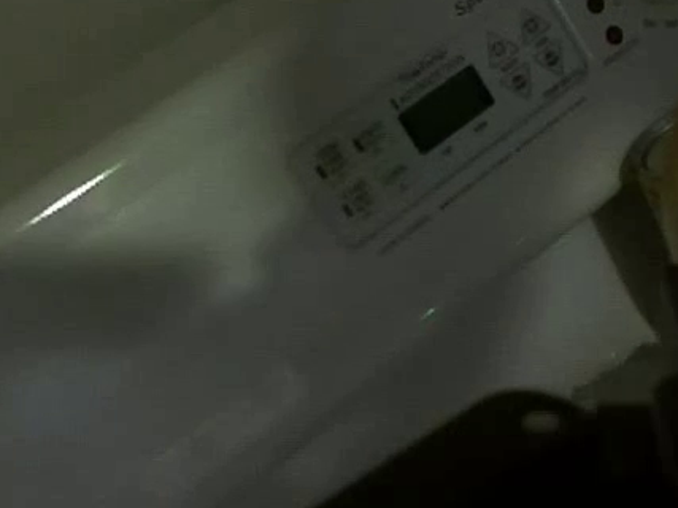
(1) Is the spot at <640, 111> less than 37 cm out from the lens? (Y/N)
Solution: N
(2) distance from camera to the control panel at <442, 108>?
Solution: Roughly 52.6 cm
(3) Camera-to-spot at <148, 197> range?
Solution: Roughly 49.5 cm
